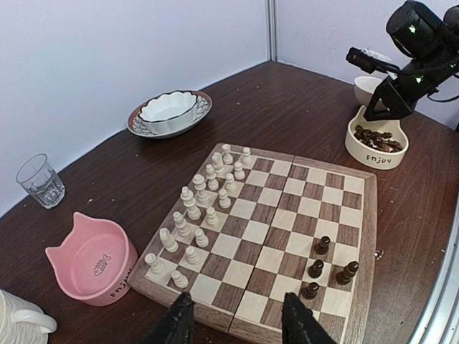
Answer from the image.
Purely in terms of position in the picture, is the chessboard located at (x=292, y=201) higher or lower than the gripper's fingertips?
Higher.

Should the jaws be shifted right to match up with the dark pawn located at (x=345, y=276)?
Yes.

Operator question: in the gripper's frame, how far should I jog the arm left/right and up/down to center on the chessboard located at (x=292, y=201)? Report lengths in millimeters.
right 75 and down 78

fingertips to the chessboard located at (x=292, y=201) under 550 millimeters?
Yes.

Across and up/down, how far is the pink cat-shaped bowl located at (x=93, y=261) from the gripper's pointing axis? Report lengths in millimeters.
left 215 and down 150

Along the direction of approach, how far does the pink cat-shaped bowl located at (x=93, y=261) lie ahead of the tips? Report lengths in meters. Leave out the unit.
0.160

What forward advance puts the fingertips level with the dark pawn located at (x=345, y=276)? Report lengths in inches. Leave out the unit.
4.1

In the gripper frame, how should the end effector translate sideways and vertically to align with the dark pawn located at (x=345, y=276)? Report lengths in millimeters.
right 116 and down 103

